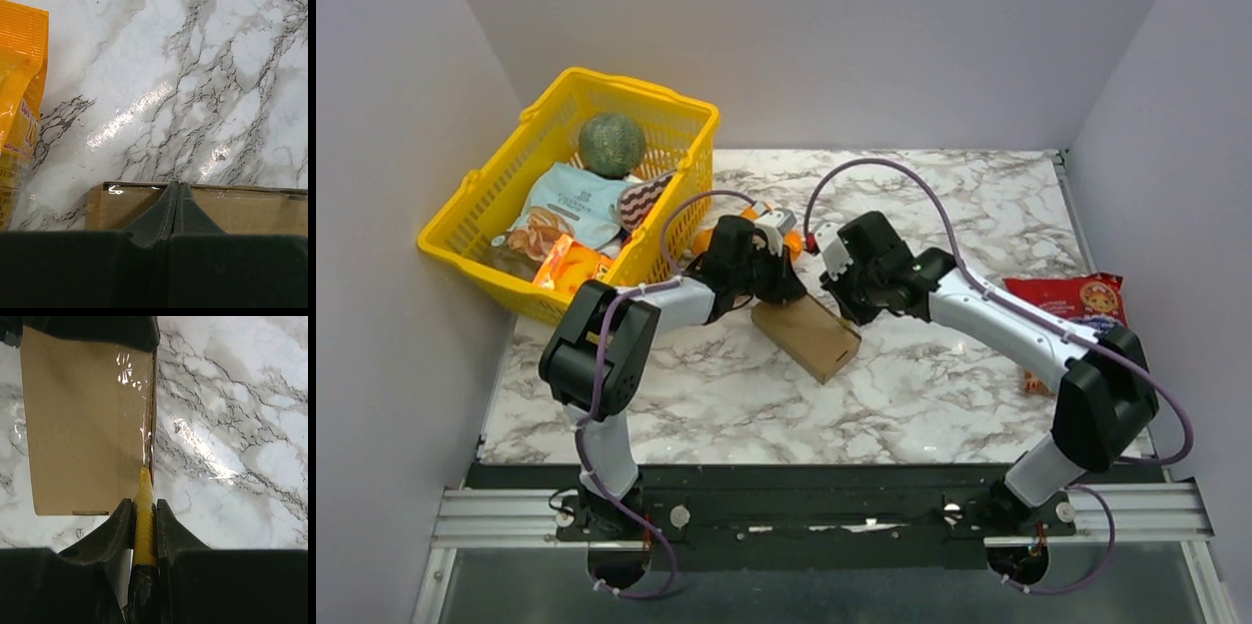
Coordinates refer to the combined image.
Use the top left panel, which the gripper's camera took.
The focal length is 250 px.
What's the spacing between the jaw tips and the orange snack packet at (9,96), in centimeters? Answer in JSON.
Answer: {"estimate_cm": 9.4}
